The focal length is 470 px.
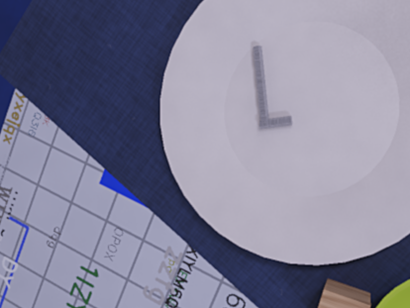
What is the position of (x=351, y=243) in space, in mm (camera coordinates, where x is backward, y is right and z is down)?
(-281, 90, 54)

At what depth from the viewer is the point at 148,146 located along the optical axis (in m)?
0.342

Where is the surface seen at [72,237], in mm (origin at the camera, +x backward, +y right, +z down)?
(-362, -101, 64)

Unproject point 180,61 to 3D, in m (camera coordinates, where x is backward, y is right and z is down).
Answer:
(-0.320, -0.016, -0.061)

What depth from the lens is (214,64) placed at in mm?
317

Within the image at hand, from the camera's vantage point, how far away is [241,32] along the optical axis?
1.023 ft

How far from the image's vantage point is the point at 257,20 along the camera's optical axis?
1.013ft

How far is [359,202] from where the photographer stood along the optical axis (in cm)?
28.5

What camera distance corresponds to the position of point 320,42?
29.9 cm

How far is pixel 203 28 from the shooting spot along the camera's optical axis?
0.316m

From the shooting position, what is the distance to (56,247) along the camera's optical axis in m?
0.367

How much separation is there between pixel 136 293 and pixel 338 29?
0.752 feet

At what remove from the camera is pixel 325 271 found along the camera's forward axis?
299 millimetres
